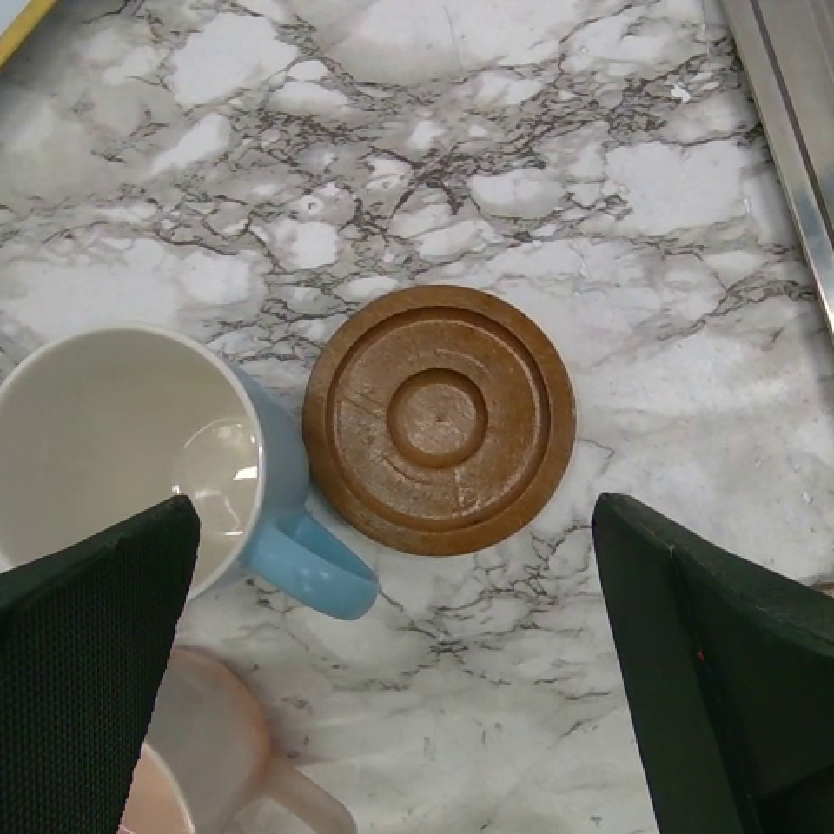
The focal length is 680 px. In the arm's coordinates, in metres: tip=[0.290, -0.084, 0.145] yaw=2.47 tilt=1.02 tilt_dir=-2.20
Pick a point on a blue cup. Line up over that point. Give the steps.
Blue cup: pixel (119, 417)
Going straight down, the gripper lands at: (430, 516)
Gap right in the picture ~ -0.105 m
Gap up in the picture ~ 0.034 m
Picture right, in the arm's axes = (cos(yaw), sin(yaw)) = (cos(2.47), sin(2.47)) = (-0.783, 0.622)
Picture up, in the arm's axes = (-sin(yaw), cos(yaw)) = (-0.622, -0.783)
Move = gap right * picture right + gap up * picture up = -0.105 * (-0.783, 0.622) + 0.034 * (-0.622, -0.783) = (0.061, -0.092) m
Goal = tip + move = (0.290, -0.084) + (0.061, -0.092) = (0.351, -0.176) m
Length of the move = sqrt(0.061**2 + (-0.092)**2) = 0.110 m
Lined up already (within 0.02 m)? 0.110 >= 0.02, so no
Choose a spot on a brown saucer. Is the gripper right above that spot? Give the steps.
Brown saucer: pixel (440, 409)
Going straight down, the gripper lands at: (430, 516)
Gap right in the picture ~ 0.004 m
Gap up in the picture ~ 0.044 m
Picture right, in the arm's axes = (cos(yaw), sin(yaw)) = (cos(2.47), sin(2.47)) = (-0.783, 0.622)
Picture up, in the arm's axes = (-sin(yaw), cos(yaw)) = (-0.622, -0.783)
Move = gap right * picture right + gap up * picture up = 0.004 * (-0.783, 0.622) + 0.044 * (-0.622, -0.783) = (-0.030, -0.032) m
Goal = tip + move = (0.290, -0.084) + (-0.030, -0.032) = (0.260, -0.116) m
Length of the move = sqrt((-0.030)**2 + (-0.032)**2) = 0.044 m
Lined up (within 0.02 m)? 0.044 >= 0.02, so no
